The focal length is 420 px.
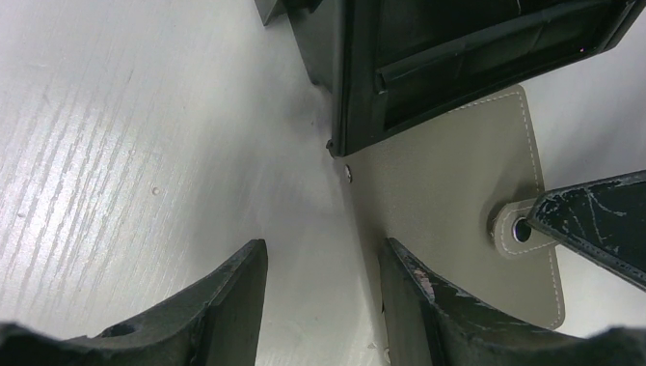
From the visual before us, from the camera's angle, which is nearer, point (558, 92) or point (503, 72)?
point (503, 72)

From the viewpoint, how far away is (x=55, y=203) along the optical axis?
13.1 centimetres

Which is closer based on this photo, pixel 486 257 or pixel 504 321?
pixel 504 321

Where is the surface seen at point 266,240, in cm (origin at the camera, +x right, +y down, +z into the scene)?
(-2.0, 2.1, 15.1)

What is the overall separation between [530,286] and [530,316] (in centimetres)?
1.3

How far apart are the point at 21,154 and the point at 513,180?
17.1 cm

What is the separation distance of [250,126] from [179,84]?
2.7 centimetres

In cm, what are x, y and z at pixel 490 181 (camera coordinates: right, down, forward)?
(6.5, -0.1, 16.0)

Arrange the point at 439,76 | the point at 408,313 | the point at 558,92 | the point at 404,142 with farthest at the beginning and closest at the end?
the point at 558,92, the point at 404,142, the point at 439,76, the point at 408,313

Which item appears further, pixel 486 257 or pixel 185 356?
pixel 486 257

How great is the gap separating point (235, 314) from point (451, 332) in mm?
51

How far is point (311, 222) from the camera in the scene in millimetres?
156

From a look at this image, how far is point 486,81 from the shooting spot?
136 mm

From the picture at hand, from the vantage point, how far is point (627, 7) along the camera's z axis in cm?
13.6

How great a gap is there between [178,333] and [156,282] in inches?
3.15

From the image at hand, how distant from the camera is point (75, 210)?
0.437ft

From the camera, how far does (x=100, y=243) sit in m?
0.136

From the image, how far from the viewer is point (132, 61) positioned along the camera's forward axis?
13.7cm

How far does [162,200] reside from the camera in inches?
5.54

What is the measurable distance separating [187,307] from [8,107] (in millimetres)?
93

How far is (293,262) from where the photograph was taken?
0.155 m

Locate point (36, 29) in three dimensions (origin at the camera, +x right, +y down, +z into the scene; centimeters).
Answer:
(-8.7, -4.7, 12.8)

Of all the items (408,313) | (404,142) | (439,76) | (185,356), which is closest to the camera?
(185,356)
